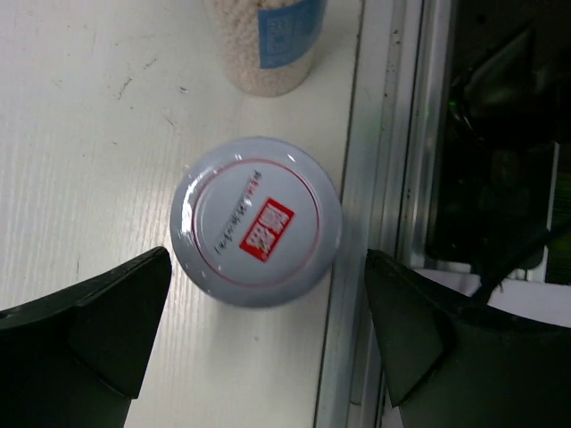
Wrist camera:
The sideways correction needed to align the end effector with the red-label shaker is 2 millimetres left.
